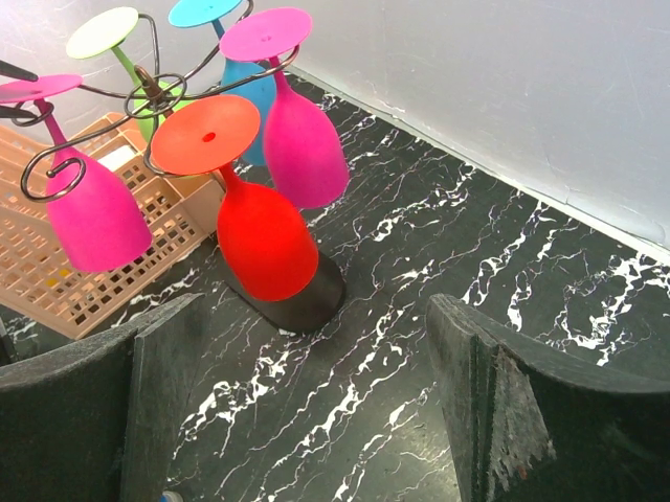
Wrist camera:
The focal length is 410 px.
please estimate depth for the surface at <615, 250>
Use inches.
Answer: 20.8 inches
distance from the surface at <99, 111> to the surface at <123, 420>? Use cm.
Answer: 89.9 centimeters
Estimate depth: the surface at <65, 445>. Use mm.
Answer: 71 millimeters
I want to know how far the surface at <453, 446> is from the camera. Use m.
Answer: 0.121 meters
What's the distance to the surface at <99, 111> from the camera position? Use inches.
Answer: 32.1 inches
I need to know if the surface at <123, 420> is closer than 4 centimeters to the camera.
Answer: no
